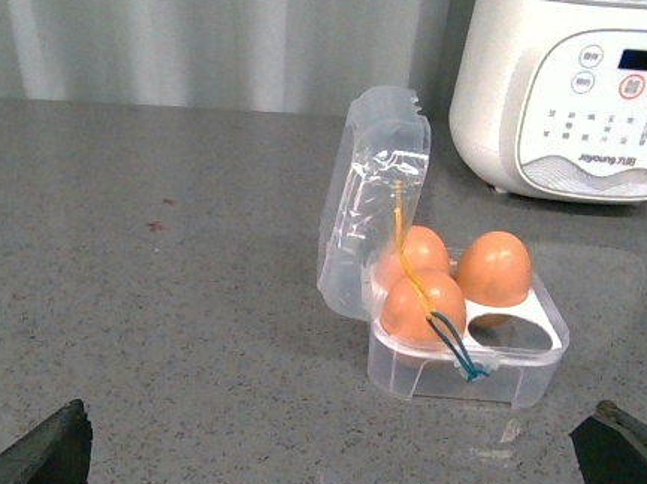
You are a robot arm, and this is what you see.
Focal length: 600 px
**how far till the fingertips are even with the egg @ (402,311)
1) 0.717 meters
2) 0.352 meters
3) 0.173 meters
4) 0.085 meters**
3

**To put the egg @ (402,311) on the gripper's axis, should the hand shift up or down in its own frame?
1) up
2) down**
2

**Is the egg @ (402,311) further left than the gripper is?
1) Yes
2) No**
2

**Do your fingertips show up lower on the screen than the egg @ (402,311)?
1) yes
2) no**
1

